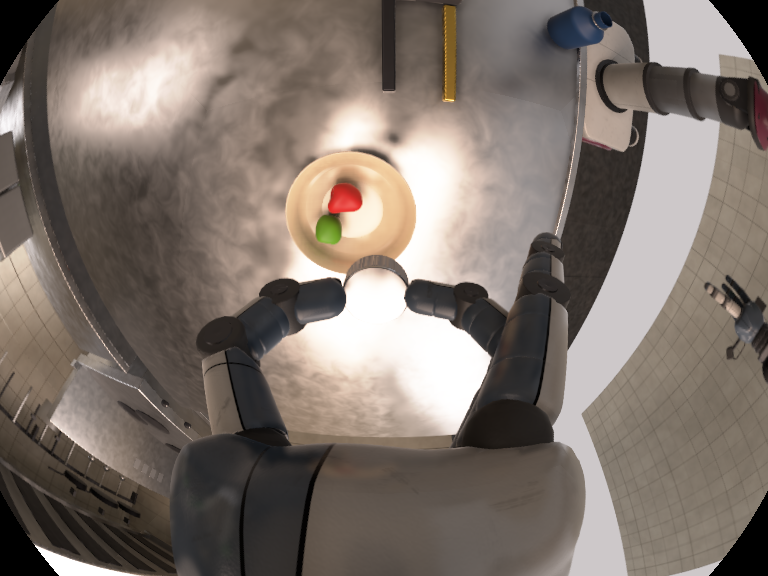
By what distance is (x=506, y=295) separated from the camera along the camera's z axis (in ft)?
1.85

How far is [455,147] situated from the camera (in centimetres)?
38.6

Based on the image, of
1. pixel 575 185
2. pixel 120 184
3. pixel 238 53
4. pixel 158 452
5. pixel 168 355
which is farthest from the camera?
pixel 158 452

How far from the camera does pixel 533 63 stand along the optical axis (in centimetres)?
27.9

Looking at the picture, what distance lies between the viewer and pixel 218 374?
0.224ft

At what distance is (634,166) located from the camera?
40.23 inches

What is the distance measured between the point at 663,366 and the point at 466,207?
334.4 centimetres

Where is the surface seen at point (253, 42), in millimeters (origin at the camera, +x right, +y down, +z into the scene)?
(-222, -417, 263)

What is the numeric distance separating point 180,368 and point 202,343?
1.08 m

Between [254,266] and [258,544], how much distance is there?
0.58m

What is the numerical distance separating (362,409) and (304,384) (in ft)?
0.76

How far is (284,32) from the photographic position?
260 millimetres

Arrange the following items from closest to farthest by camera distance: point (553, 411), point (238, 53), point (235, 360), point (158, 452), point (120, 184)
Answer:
point (553, 411), point (235, 360), point (238, 53), point (120, 184), point (158, 452)

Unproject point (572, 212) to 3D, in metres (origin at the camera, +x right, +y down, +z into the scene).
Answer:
(1.154, -0.462, 1.268)

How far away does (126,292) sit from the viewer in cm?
57.6

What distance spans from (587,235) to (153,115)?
2.11 meters

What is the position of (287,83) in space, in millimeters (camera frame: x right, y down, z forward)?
(-159, -337, 319)

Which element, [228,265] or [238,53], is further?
[228,265]

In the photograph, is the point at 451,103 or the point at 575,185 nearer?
the point at 451,103

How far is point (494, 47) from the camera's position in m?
0.27

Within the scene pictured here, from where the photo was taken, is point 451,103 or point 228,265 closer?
point 451,103

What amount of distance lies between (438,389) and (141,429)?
2590 mm

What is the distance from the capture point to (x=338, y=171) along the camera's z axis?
40.2 centimetres
